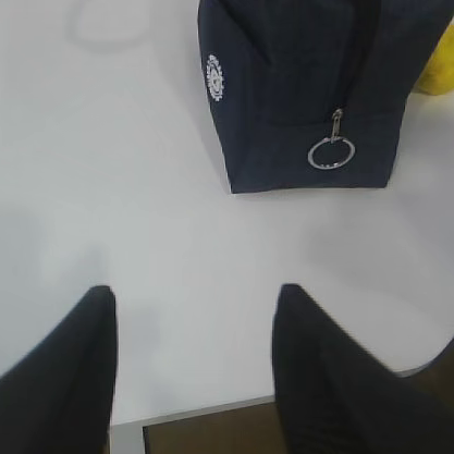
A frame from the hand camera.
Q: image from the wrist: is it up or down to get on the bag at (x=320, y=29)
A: up
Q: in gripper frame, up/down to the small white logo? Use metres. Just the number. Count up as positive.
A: 0.008
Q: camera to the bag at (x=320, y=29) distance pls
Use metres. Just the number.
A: 0.296
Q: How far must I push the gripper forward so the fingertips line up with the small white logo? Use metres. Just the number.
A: 0.307
